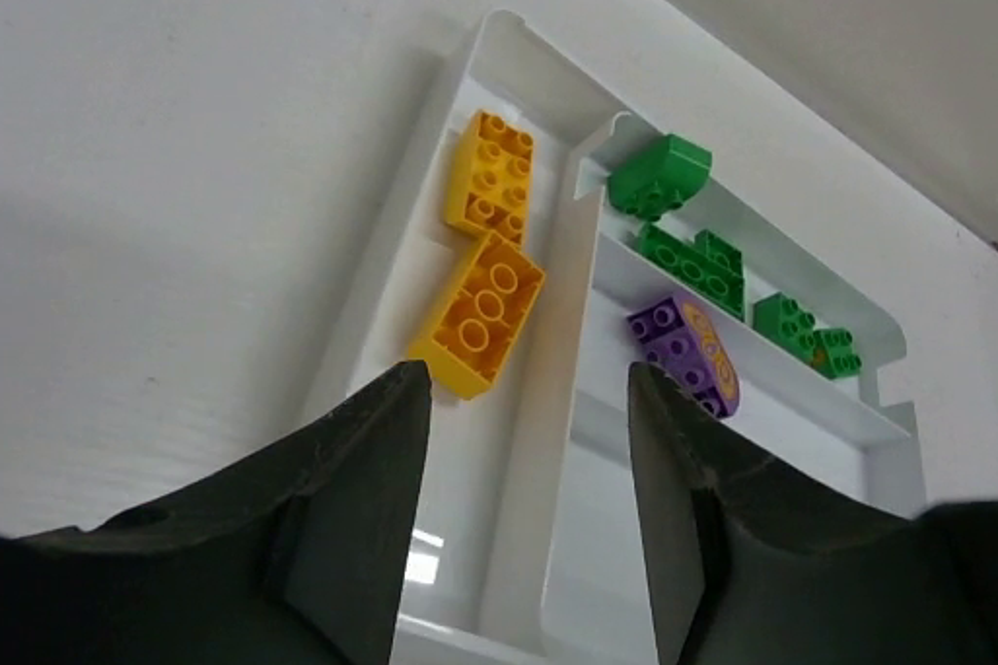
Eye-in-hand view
**Question:** If the green brick at pixel (652,185) were reflected across the gripper in the camera view, which side of the gripper would it end up on, left or right?
[1] right [2] left
**Answer:** 2

**Question:** Turn the picture upside down. Is the green brick at pixel (652,185) now to the left or right of the yellow brick at pixel (467,337)?
[1] left [2] right
**Answer:** 1

**Question:** If the gripper needs to reach the purple brick at pixel (674,331), does it go left or right from the camera's viewpoint?
[1] right [2] left
**Answer:** 1

**Question:** Which direction, as seen by the camera, would carry the purple brick at pixel (674,331) toward the yellow brick at pixel (467,337) rather than away from it: left or right?
[1] left [2] right
**Answer:** 1

